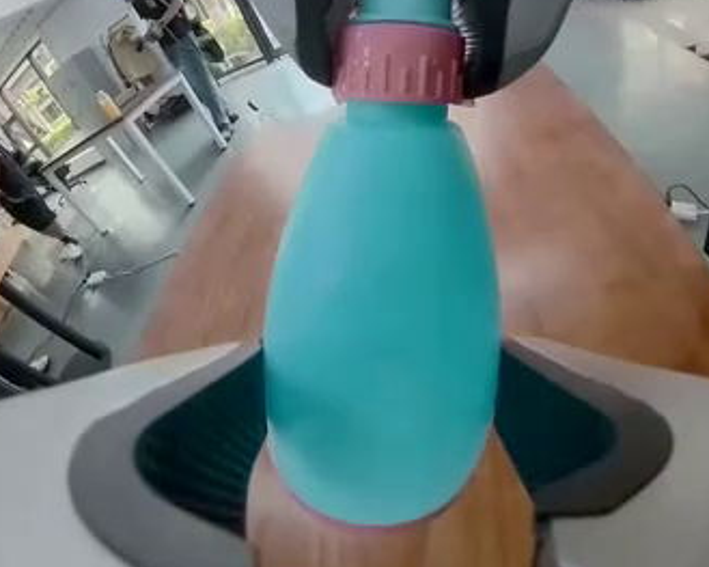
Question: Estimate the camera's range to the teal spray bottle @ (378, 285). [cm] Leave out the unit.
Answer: 8.2

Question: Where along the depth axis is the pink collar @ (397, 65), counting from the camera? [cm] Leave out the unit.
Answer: 6.5

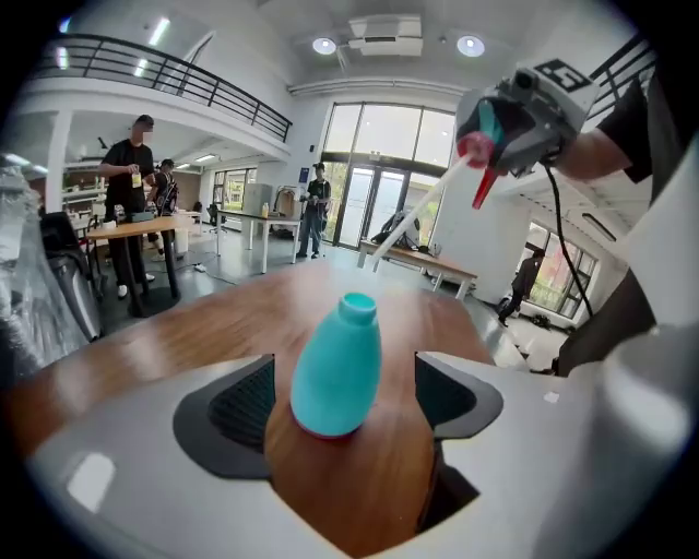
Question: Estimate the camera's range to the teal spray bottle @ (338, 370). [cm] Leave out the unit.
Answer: 9.7

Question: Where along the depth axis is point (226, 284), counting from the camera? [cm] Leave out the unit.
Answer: 162.2

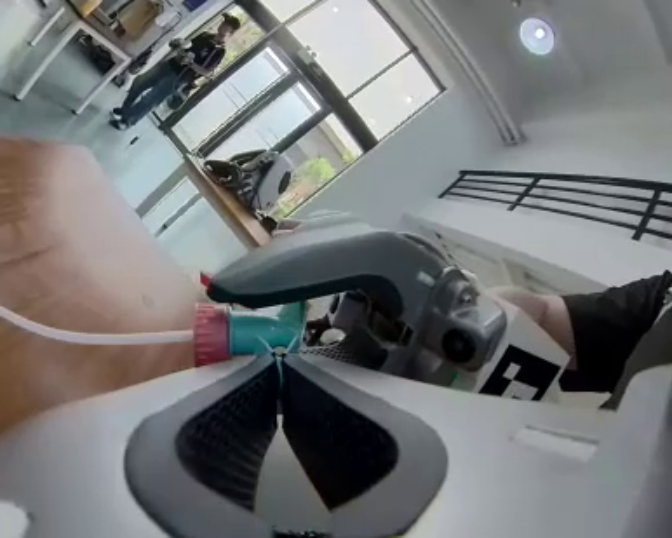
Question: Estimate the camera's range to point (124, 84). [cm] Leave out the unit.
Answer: 248.7

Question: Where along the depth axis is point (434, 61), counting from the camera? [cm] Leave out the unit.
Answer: 365.8

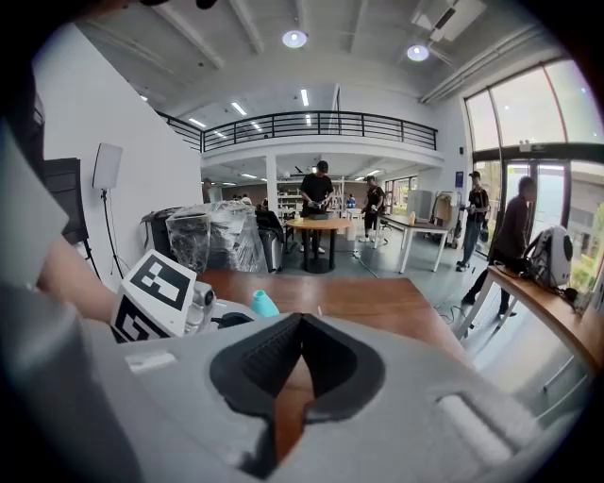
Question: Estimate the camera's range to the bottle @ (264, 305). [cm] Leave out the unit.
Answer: 28.3

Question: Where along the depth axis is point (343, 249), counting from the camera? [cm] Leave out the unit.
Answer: 289.9

